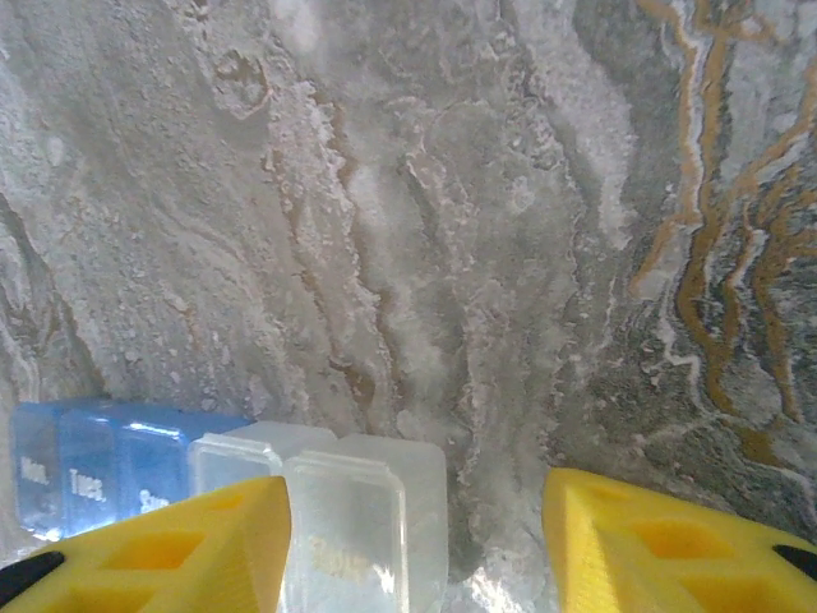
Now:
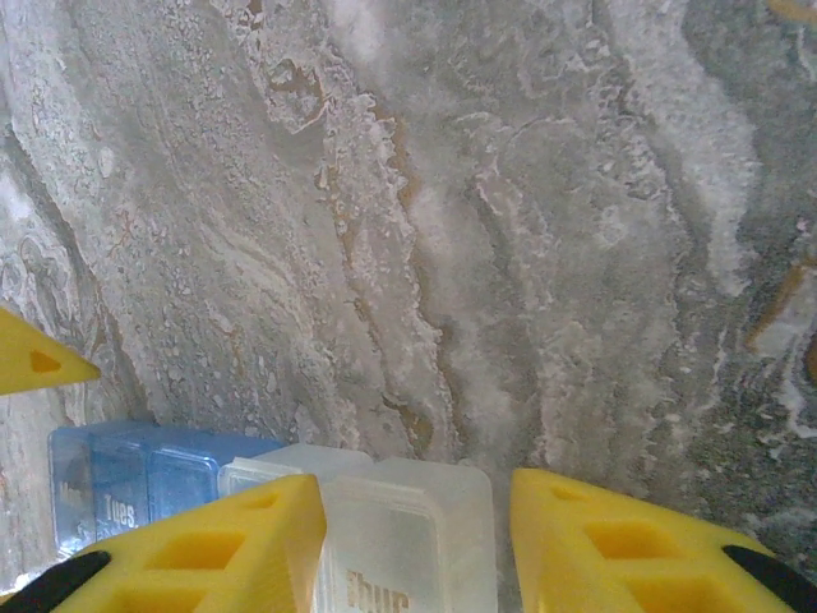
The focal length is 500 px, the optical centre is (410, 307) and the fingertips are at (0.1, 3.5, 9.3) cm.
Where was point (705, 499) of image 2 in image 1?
[602, 426]
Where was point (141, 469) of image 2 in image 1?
[108, 443]
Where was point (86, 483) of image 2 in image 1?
[50, 458]
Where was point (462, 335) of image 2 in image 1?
[398, 298]
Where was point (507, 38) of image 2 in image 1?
[429, 30]
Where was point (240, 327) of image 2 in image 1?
[194, 305]
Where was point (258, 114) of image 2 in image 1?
[206, 102]
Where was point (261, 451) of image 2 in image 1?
[228, 428]
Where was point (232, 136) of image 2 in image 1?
[182, 123]
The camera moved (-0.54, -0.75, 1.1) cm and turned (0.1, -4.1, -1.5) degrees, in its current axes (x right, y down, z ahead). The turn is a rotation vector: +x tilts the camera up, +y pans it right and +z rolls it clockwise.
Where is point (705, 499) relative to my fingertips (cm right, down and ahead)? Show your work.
Same point in image 1: (602, 426)
Lens distortion: small
Corrected for the turn = (602, 426) rotated by (-0.1, 4.1, 1.5) degrees = (641, 436)
Parallax in x = 641 - 705 = -64 px
Pixels from centre = 641 - 410 = 231 px
Depth = (focal length * move right - pixels from centre * move ahead) / parallax = (500 * (-0.54) - 231 * 1.1) / (-64) = (-270 - 254.1) / (-64) = -524.1 / (-64) = 8.2 cm
Right of the camera = (x - centre x) * depth / focal length = (705 - 410) * 8.2 / 500 = 4.8 cm
Down from the camera = (y - centre y) * depth / focal length = (499 - 307) * 8.2 / 500 = 3.1 cm
Offset = (right, down, depth) - fingertips = (4.8, 3.1, 8.2) - (0.1, 3.5, 9.3) = (4.7, -0.4, -1.1) cm
If I closed now, would that point be between the fingertips? maybe
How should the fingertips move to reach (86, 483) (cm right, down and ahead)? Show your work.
Same point in image 1: (50, 458)
Lens distortion: small
Corrected for the turn = (50, 458) rotated by (-0.1, 4.1, 1.5) degrees = (98, 443)
Parallax in y = 443 - 483 = -40 px
Pixels from centre = 443 - 307 = 136 px
Depth = (focal length * move down - pixels from centre * move ahead) / parallax = (500 * (-0.75) - 136 * 1.1) / (-40) = (-375 - 149.6) / (-40) = -524.6 / (-40) = 13.1 cm
Right of the camera = (x - centre x) * depth / focal length = (86 - 410) * 13.1 / 500 = -8.5 cm
Down from the camera = (y - centre y) * depth / focal length = (483 - 307) * 13.1 / 500 = 4.6 cm
Offset = (right, down, depth) - fingertips = (-8.5, 4.6, 13.1) - (0.1, 3.5, 9.3) = (-8.6, 1.1, 3.8) cm
If I closed now, would that point be between the fingertips? no
